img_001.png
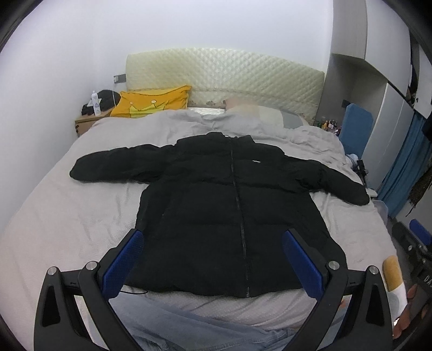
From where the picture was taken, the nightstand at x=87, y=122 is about 42.5 inches away.
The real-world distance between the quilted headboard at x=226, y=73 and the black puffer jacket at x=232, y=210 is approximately 46.6 inches.
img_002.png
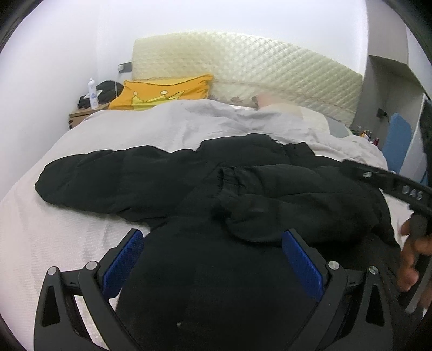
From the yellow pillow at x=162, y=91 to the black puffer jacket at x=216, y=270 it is 39.1 inches.
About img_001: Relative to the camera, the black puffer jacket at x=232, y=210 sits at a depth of 17.2 inches.
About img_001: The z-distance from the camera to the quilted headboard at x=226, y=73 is 44.7 inches.
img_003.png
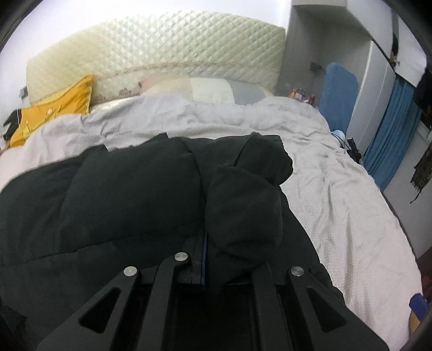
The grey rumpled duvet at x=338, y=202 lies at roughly 12.4 inches from the camera.
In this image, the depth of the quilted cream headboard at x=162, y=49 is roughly 25.8 inches.
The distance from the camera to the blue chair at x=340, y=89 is 23.6 inches.
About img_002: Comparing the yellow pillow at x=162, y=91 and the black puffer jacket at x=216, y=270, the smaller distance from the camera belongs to the black puffer jacket.
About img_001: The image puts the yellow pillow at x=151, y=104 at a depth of 43.5 inches.
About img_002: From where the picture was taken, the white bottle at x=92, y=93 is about 30.7 inches away.
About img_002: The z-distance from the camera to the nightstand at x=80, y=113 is 33.0 inches.
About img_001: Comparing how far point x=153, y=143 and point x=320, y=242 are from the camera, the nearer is point x=320, y=242.
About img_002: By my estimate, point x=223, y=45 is 31.7 inches from the camera.
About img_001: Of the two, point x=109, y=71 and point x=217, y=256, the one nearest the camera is point x=217, y=256.
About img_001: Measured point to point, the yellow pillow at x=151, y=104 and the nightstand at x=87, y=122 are 25.5 inches apart.
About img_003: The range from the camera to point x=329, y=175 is 15.1 inches.
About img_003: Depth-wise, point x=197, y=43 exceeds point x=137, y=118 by 9.6 inches.
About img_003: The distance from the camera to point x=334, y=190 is 13.5 inches.
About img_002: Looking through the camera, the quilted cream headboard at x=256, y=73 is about 35.1 inches away.
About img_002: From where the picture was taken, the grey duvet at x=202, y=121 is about 22.1 inches away.
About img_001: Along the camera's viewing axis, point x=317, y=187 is 22.7 inches out.
